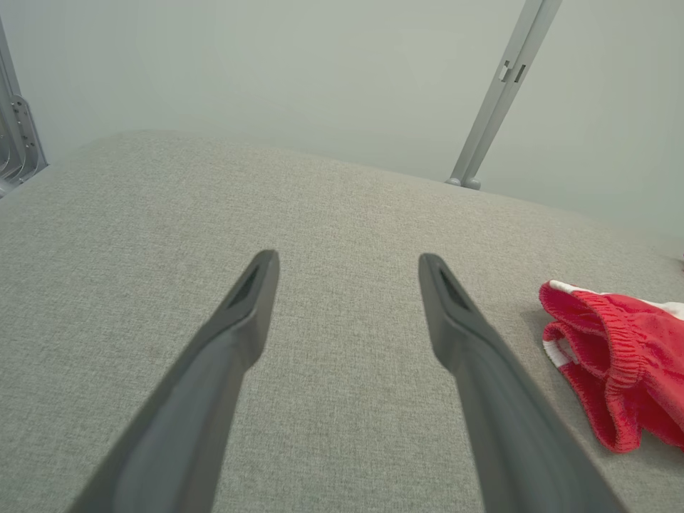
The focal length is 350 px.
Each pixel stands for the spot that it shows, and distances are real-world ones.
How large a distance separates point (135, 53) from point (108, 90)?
0.10 meters

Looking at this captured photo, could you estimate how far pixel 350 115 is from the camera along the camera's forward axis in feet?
2.29

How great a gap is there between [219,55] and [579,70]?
2.255 ft

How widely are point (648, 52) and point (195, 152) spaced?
2.704 ft

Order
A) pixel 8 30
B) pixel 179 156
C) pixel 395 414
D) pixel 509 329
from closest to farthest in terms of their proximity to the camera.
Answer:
pixel 395 414 < pixel 509 329 < pixel 179 156 < pixel 8 30

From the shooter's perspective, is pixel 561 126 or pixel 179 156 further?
pixel 561 126

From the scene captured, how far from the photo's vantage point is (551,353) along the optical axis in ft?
0.88

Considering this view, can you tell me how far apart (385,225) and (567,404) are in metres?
0.21

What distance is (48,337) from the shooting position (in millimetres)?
205

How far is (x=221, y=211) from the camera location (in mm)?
319

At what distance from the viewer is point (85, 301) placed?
0.23 metres

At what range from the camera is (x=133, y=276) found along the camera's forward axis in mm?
248

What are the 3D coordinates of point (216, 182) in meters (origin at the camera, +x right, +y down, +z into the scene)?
(-0.130, -0.078, 0.356)

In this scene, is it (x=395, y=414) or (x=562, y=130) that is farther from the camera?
(x=562, y=130)

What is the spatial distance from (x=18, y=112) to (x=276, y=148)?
25.87 inches

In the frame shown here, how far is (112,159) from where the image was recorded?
1.191ft

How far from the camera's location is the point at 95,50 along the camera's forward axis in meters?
0.62

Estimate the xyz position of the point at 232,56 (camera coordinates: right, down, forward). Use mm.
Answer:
(-205, -376, 630)

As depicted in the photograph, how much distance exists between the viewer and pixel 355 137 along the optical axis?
0.73m

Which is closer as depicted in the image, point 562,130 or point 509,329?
point 509,329

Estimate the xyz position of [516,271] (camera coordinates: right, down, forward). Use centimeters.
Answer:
(16.9, 1.4, 33.7)

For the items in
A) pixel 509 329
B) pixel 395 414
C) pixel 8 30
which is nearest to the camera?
pixel 395 414

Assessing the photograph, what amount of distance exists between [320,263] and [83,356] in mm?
172
